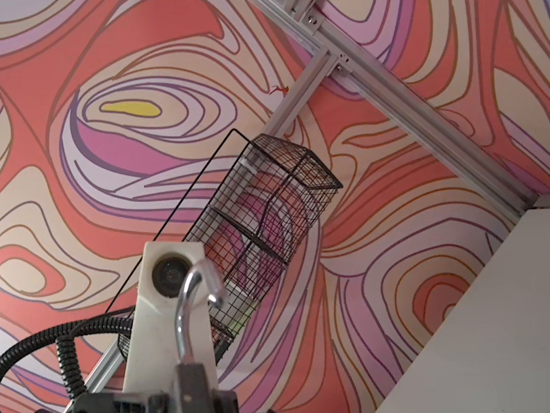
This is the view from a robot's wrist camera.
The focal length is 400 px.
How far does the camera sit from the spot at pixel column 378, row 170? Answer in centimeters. 73.7 cm.
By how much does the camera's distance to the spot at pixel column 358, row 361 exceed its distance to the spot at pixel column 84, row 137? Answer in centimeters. Just about 9.3 cm.
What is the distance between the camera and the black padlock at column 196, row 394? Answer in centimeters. The camera is 8.9 cm from the black padlock at column 196, row 394.
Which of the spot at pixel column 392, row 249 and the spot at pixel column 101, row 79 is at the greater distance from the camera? My answer is the spot at pixel column 392, row 249.
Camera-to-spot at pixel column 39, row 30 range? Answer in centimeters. It's about 61.3 cm away.
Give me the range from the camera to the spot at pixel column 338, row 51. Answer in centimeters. It's 69.8 cm away.
